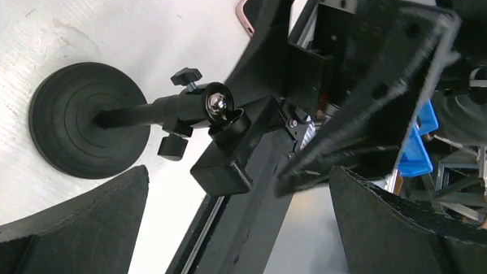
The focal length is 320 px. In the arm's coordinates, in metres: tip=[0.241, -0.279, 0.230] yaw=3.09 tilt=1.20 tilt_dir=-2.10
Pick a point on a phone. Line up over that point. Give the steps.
Phone: pixel (250, 6)
Spot straight below the gripper: (68, 168)
Offset right in the image ≈ 0.239 m
Offset up in the image ≈ 0.238 m
Image right, in the arm's axes = (cos(yaw), sin(yaw)) = (cos(3.09), sin(3.09)) = (-0.999, 0.052)
Image up, in the arm's axes = (-sin(yaw), cos(yaw)) = (-0.052, -0.999)
Move = offset right · image right + offset up · image up = 0.239 · (-0.999, 0.052) + 0.238 · (-0.052, -0.999) = (-0.251, -0.225) m
Target = tip + move = (0.241, -0.279) + (-0.251, -0.225) = (-0.010, -0.504) m
Length of the move = √((-0.251)² + (-0.225)²) = 0.337 m
Already lined up (within 0.02 m)? 0.337 ≥ 0.02, so no
